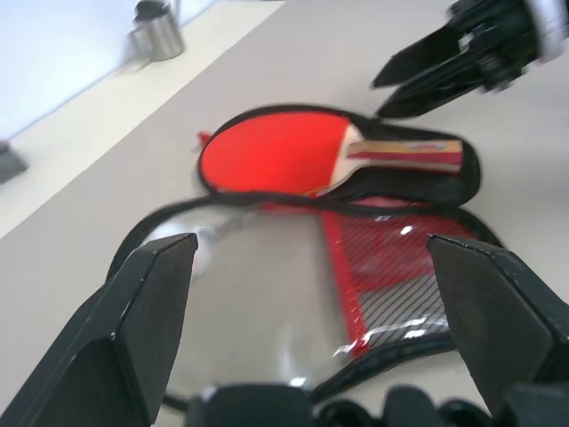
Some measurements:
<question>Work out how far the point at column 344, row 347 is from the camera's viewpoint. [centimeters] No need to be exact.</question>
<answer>~23 cm.</answer>
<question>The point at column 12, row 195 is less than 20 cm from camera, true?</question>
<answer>Nope.</answer>
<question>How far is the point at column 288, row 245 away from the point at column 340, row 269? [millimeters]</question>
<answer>~52 mm.</answer>
